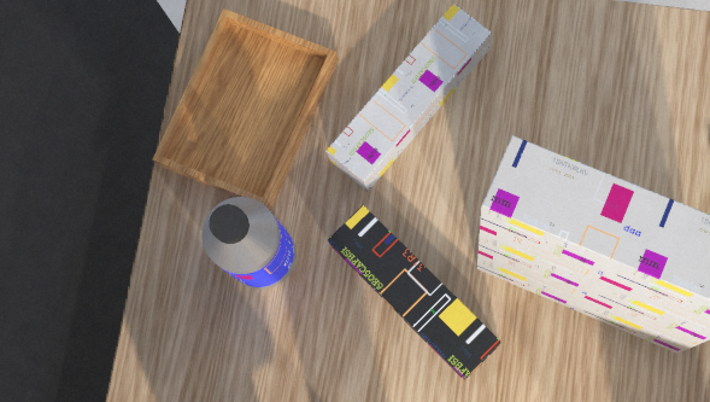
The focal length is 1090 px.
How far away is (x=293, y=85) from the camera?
1053mm

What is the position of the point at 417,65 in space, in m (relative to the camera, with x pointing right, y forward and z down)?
(0.058, 1.005, -0.125)

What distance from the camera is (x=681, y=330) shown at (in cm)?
84.9

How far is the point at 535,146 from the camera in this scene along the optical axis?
74.1 cm

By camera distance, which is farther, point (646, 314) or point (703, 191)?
point (703, 191)

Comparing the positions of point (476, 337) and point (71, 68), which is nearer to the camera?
point (476, 337)

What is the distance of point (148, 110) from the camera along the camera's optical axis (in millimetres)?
1305

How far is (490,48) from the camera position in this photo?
1.043 meters

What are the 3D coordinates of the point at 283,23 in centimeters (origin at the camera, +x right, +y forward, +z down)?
(-6.9, 107.1, -17.3)

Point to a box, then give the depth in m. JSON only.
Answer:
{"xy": [414, 292], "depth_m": 0.960}

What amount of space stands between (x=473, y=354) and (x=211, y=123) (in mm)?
335

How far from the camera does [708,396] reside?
3.131 feet

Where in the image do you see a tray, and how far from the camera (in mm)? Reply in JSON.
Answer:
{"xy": [246, 109], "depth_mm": 1052}

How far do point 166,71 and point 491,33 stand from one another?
0.498m

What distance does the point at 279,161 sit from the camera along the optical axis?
1.037 metres

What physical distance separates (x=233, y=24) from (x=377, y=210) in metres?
0.235

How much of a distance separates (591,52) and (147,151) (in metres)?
0.560

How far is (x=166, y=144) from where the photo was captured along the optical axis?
3.385 feet

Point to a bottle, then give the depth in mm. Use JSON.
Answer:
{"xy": [248, 243], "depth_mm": 892}
